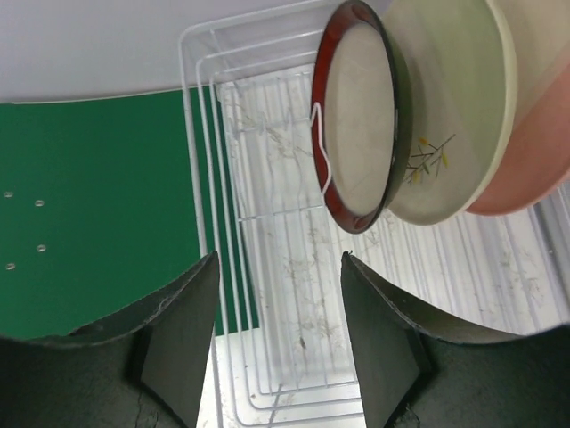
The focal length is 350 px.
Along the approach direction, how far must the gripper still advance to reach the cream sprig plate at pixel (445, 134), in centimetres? Along where the gripper points, the separation between its tips and the cream sprig plate at pixel (445, 134) is 15.3 centimetres.
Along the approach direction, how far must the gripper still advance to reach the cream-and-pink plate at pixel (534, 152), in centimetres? Along where the gripper points, the separation between its tips and the cream-and-pink plate at pixel (534, 152) is 12.1 centimetres.
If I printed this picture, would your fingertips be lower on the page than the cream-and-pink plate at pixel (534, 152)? Yes.
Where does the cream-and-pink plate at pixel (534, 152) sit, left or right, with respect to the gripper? To line up with the cream-and-pink plate at pixel (534, 152), the gripper must shift right.
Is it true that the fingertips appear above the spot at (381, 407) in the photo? Yes.
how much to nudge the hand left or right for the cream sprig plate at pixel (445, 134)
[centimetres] To be in line with the cream sprig plate at pixel (445, 134), the fingertips should slide 13.6 centimetres to the right.
